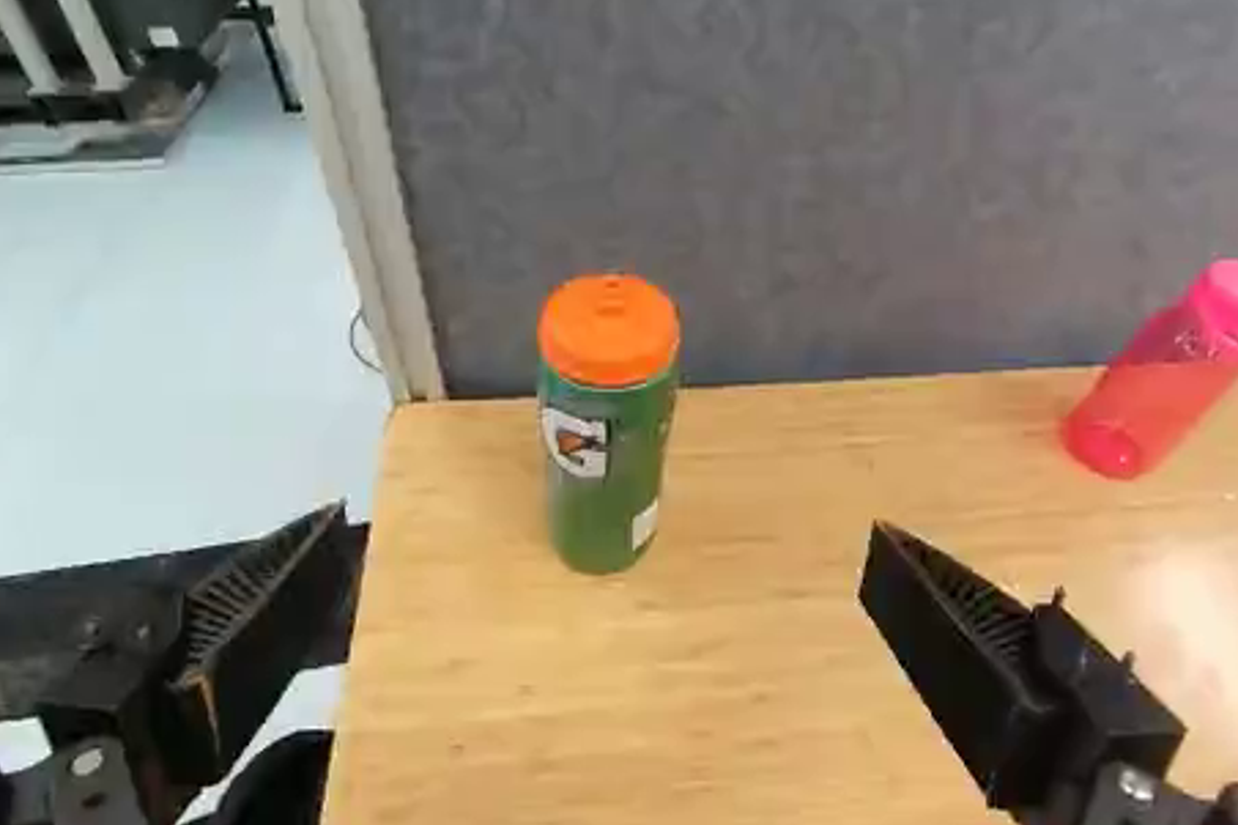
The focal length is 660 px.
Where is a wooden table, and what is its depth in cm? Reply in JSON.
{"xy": [529, 798], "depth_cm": 34.8}
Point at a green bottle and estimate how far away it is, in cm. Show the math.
Location: (609, 442)
Edges: (540, 423), (672, 423)
Apparent size = 672 - 540 = 132 px
Real size: about 6.8 cm
Distance = focal length * real size / apparent size = 660 * 6.8 / 132 = 34.0 cm
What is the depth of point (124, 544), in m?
1.19
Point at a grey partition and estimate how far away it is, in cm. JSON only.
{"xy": [855, 28], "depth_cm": 38.6}
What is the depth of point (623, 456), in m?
0.34
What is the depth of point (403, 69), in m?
0.37
